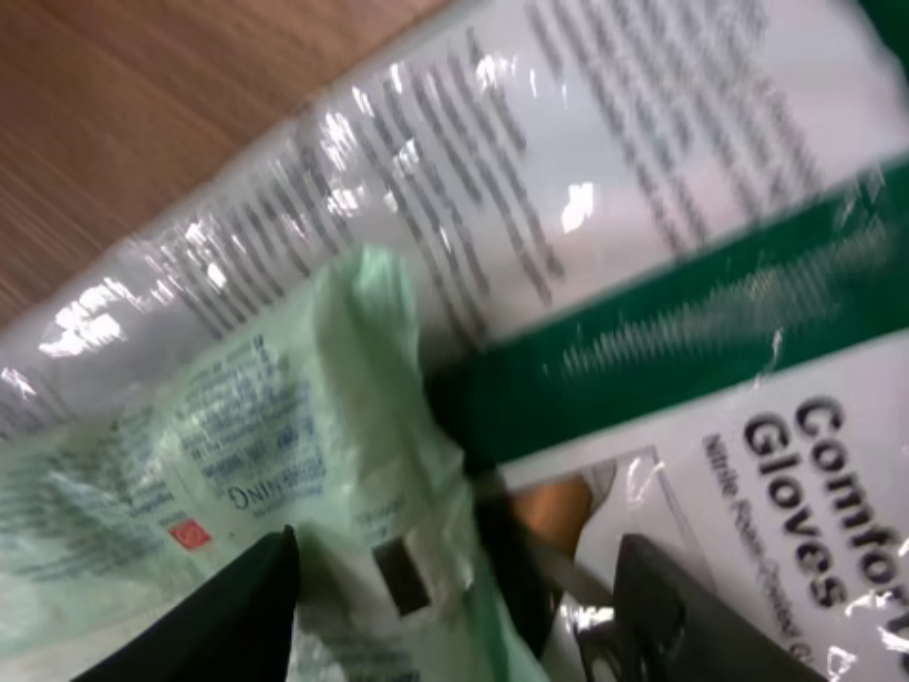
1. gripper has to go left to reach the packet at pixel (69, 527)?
Yes
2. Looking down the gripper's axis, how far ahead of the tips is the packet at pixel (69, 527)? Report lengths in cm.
1.9
